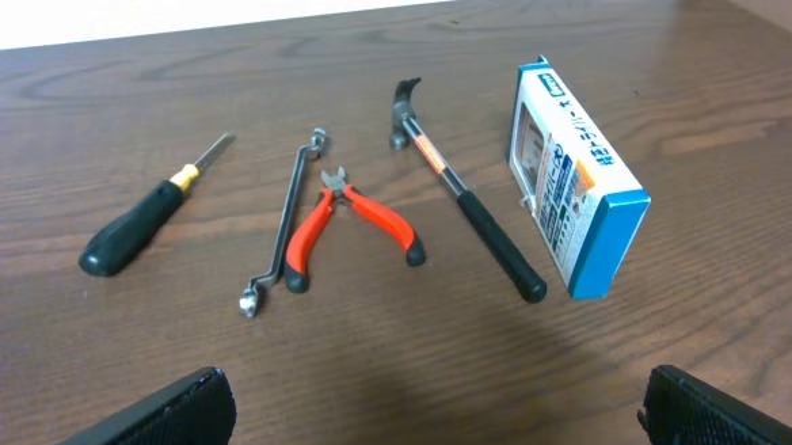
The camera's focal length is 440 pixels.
the pliers left or right of hand ... Left
the small box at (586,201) left or right of hand ... Right
the pliers distance along gripper axis ... 0.193 meters
the small box offset from fingertips along pointing direction ... 0.134 meters
